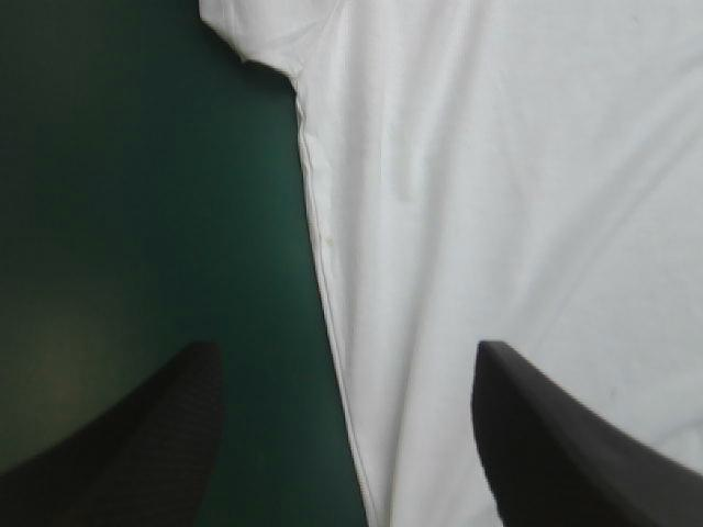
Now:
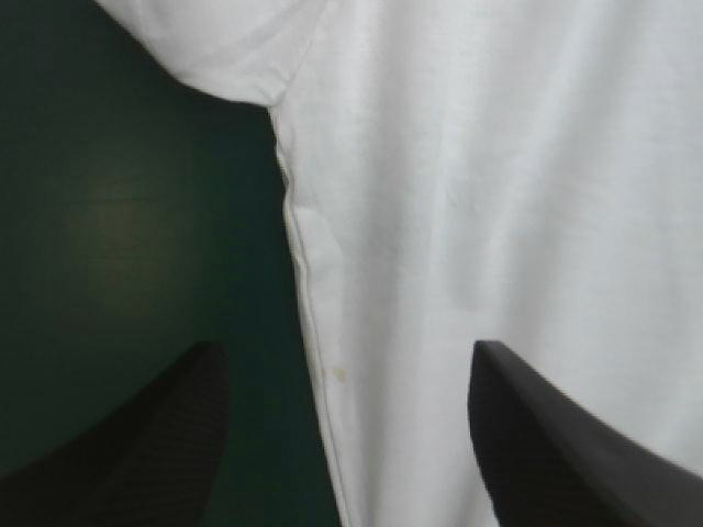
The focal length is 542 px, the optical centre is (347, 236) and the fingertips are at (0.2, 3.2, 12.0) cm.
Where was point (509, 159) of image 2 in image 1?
[420, 112]
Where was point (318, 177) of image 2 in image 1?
[318, 120]
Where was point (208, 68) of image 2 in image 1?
[266, 49]
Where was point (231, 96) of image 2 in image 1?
[275, 65]
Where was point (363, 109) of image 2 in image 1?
[341, 88]
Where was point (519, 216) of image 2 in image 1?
[428, 148]
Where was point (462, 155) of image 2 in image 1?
[395, 109]
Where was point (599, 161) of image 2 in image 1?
[467, 115]
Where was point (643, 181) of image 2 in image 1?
[491, 127]
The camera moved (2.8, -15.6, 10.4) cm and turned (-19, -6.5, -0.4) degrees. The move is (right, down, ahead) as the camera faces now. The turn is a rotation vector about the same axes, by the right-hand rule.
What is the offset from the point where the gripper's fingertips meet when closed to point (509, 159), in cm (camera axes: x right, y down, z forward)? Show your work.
Same point in image 1: (420, 112)
Lens distortion: small
With the camera's turn undone = (420, 112) rotated by (19, 6.5, 0.4) degrees = (502, -107)
Disparity in y = -107 - 159 = -266 px
Pixels from centre = -107 - 236 = -343 px
Depth = (focal length * move down - pixels from centre * move ahead) / disparity = (542 * (-15.6) - (-343) * 10.4) / (-266) = (-8455.2 - (-3567.2)) / (-266) = -4888 / (-266) = 18.4 cm
Right of the camera = (x - centre x) * depth / focal length = (509 - 347) * 18.4 / 542 = 5.5 cm
Down from the camera = (y - centre y) * depth / focal length = (159 - 236) * 18.4 / 542 = -2.6 cm
Offset = (right, down, depth) - fingertips = (5.5, -2.6, 18.4) - (0.2, 3.2, 12.0) = (5.3, -5.8, 6.4) cm
Would closing now pinch that exact spot? no
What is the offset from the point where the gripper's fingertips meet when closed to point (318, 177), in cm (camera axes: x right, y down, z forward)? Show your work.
Same point in image 1: (318, 120)
Lens distortion: small
With the camera's turn undone = (318, 120) rotated by (19, 6.5, 0.4) degrees = (382, -91)
Disparity in y = -91 - 177 = -268 px
Pixels from centre = -91 - 236 = -327 px
Depth = (focal length * move down - pixels from centre * move ahead) / disparity = (542 * (-15.6) - (-327) * 10.4) / (-268) = (-8455.2 - (-3400.8)) / (-268) = -5054.4 / (-268) = 18.9 cm
Right of the camera = (x - centre x) * depth / focal length = (318 - 347) * 18.9 / 542 = -1.0 cm
Down from the camera = (y - centre y) * depth / focal length = (177 - 236) * 18.9 / 542 = -2.1 cm
Offset = (right, down, depth) - fingertips = (-1.0, -2.1, 18.9) - (0.2, 3.2, 12.0) = (-1.2, -5.3, 6.9) cm
Would closing now pinch that exact spot? no
